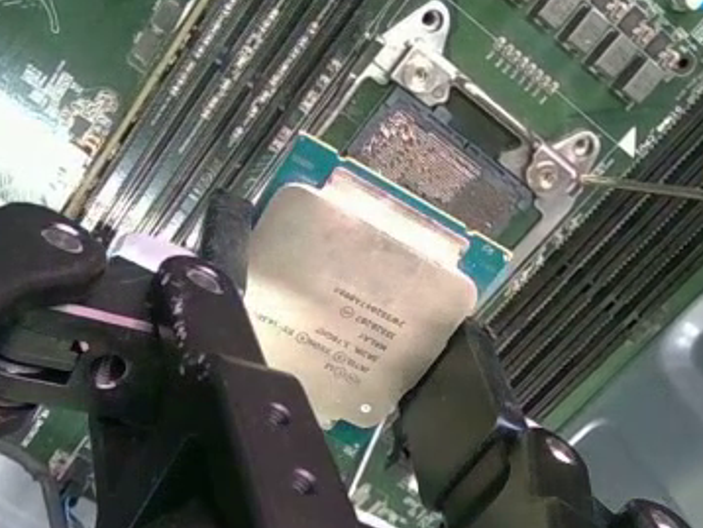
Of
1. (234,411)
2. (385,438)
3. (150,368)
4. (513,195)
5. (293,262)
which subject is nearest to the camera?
(234,411)

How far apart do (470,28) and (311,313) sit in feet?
0.351

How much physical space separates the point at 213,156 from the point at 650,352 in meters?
0.151

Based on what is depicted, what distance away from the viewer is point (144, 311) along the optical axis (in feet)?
0.349

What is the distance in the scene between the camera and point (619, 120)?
0.742 ft

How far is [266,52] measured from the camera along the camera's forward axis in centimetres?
20.9

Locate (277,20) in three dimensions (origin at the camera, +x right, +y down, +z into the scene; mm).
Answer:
(-19, -63, 207)

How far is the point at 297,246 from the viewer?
13.6 centimetres

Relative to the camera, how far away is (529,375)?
0.835 ft

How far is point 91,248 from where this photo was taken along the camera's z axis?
103mm

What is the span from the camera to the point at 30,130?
213 millimetres

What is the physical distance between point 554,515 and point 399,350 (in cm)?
5.3

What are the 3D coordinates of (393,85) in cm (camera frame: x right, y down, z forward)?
(1.1, -4.8, 21.6)

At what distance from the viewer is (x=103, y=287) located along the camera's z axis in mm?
107

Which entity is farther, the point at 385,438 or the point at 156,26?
the point at 385,438

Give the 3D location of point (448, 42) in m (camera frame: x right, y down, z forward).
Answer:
(0.025, -0.058, 0.214)

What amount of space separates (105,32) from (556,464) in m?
0.159

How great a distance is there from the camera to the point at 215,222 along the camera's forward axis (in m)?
0.136

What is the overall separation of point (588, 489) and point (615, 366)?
0.150 m

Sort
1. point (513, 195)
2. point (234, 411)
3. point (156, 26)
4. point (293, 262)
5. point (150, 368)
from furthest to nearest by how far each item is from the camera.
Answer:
point (513, 195)
point (156, 26)
point (293, 262)
point (150, 368)
point (234, 411)

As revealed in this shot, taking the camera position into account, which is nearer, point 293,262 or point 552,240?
point 293,262

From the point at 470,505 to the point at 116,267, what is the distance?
0.215ft

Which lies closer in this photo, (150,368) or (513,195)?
(150,368)
